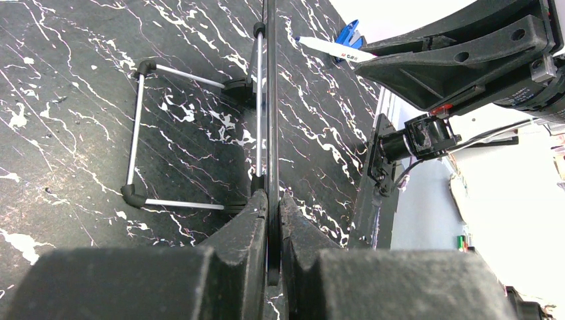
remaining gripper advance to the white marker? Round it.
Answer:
6 inches
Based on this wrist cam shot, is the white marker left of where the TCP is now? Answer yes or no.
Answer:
no
